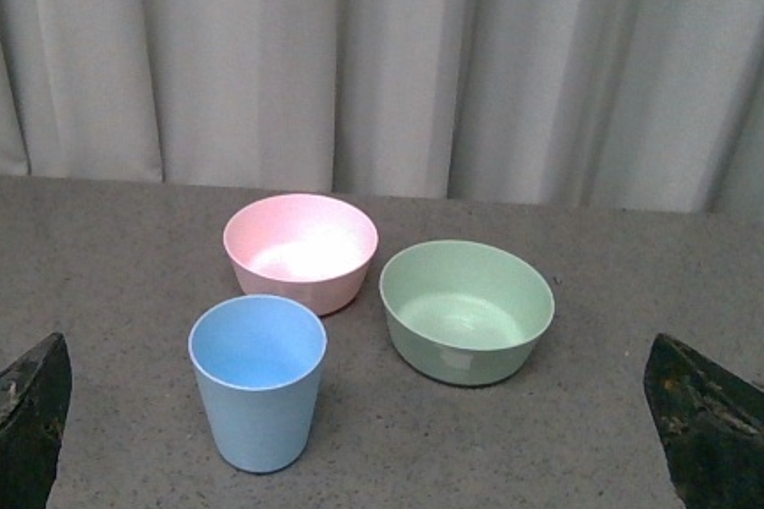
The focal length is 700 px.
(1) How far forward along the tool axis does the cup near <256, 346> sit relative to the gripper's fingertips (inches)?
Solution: 10.0 in
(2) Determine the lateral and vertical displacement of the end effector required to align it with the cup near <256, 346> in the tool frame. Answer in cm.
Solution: 2.7 cm to the left, then 22.9 cm down
